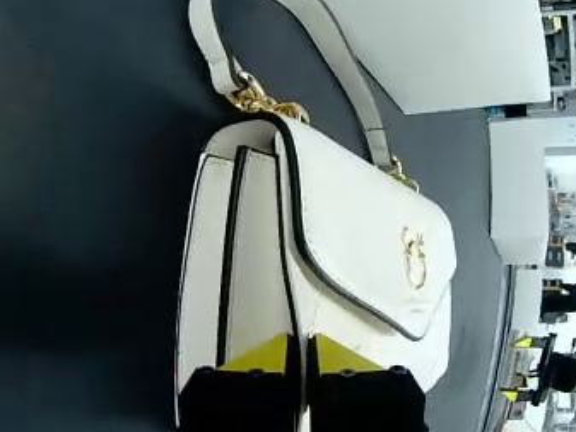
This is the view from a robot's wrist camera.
What is the depth separation between the point at x=74, y=277 and the point at x=180, y=209, the farther of the two, in inches? Reply in plain English.
=> The extra depth of the point at x=180, y=209 over the point at x=74, y=277 is 1.4 inches.
The point at x=296, y=345 or the point at x=434, y=96: which one is farther away from the camera? Reply in plain English.
=> Comparing the point at x=434, y=96 and the point at x=296, y=345, the more distant object is the point at x=434, y=96.
When you look at this picture and think about how far things are from the camera, which would you say is nearer, the point at x=91, y=23 or the point at x=440, y=33? Reply in plain English.
=> In this photo, of the point at x=91, y=23 and the point at x=440, y=33, the one closer to the camera is the point at x=91, y=23.
I want to know how far the point at x=434, y=96 is from the point at x=180, y=209. Measure in inches. Reply in plain English.
=> The straight-line distance between the point at x=434, y=96 and the point at x=180, y=209 is 9.5 inches.
depth of the point at x=298, y=279
Measure in inches. Reply in plain English.
=> The point at x=298, y=279 has a depth from the camera of 4.4 inches.
